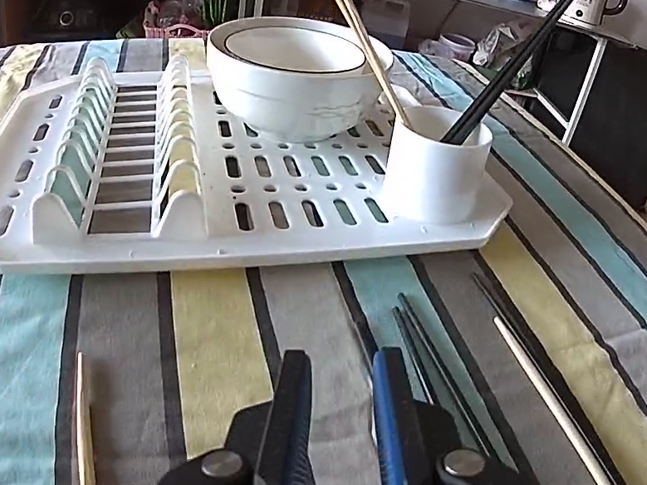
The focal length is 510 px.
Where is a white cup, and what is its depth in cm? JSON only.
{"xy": [431, 180], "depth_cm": 32.8}
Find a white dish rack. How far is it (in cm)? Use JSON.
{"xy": [104, 173], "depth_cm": 34.0}
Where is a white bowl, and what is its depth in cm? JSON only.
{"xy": [293, 79], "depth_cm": 34.5}
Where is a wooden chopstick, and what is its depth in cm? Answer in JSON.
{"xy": [353, 15], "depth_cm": 31.3}
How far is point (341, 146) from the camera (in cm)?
42.7
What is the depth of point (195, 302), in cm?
26.7
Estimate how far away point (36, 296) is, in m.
0.245
